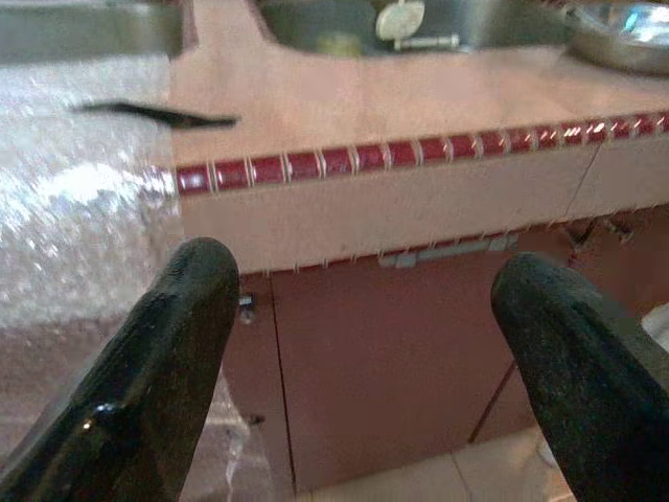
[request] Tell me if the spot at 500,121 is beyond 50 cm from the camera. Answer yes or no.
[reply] No
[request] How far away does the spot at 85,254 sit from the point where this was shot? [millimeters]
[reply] 214 mm
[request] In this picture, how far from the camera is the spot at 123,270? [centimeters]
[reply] 22.2 cm
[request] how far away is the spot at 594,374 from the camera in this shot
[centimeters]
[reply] 6.6 cm
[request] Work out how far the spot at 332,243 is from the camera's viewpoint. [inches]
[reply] 10.7 in
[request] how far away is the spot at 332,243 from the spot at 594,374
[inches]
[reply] 8.3 in
